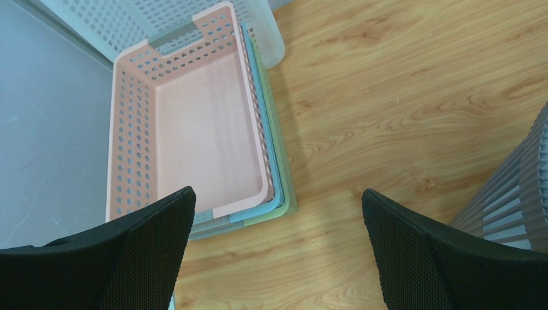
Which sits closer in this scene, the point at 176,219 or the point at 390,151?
the point at 176,219

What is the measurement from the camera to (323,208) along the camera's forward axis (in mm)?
407

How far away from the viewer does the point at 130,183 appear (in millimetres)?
379

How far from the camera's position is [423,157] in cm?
38.4

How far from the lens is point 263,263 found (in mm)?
409

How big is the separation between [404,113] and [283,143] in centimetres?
18.7

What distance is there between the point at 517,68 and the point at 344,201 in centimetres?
30.1

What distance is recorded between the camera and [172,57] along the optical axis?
448mm

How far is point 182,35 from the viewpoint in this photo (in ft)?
1.36

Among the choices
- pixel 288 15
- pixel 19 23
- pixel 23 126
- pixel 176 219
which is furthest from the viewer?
pixel 288 15

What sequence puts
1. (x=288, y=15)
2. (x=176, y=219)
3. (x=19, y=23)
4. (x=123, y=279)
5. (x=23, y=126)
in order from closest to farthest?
(x=123, y=279) → (x=176, y=219) → (x=23, y=126) → (x=19, y=23) → (x=288, y=15)

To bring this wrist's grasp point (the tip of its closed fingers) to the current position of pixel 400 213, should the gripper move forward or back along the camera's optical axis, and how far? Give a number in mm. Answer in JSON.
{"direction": "back", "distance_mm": 44}

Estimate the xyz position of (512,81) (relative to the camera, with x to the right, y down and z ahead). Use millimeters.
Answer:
(319, -105, 377)

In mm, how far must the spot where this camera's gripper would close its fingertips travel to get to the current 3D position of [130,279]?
80

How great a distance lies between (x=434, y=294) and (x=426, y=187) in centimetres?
32.7

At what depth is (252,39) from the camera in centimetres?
44.1

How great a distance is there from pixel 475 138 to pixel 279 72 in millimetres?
326

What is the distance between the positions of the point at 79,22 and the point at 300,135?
0.36 metres

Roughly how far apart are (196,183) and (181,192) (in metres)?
0.29

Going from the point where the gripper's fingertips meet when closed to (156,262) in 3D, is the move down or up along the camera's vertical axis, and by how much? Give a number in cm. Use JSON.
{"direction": "down", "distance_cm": 2.1}

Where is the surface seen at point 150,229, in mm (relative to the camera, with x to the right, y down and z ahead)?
(-46, 25, 98)

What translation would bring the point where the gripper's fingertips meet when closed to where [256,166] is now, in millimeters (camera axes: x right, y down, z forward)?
(-30, -7, 231)

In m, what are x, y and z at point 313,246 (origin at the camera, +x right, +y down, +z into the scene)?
(0.048, 0.125, 0.394)

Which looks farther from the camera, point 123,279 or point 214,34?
point 214,34

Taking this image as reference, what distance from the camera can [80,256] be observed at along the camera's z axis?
0.212 ft

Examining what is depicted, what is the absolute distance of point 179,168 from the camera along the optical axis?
0.43 metres
